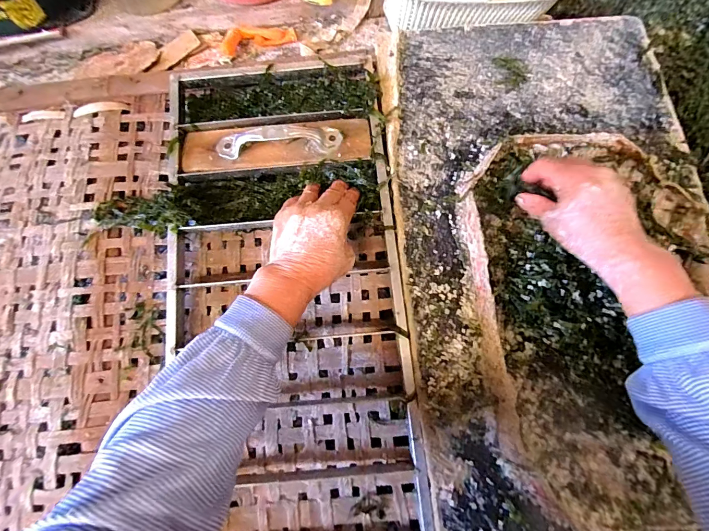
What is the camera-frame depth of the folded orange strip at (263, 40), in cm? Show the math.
Edges: (219, 49), (294, 30)
Actual size across the view ~ 11.5 cm
Size in the image = sqrt((294 - 219)**2 + (49 - 30)**2) = 77 px
Focal length ~ 350 px
Distance from the camera = focal length * actual size / size in the image = 350 * 11.5 / 77 = 52.3 cm
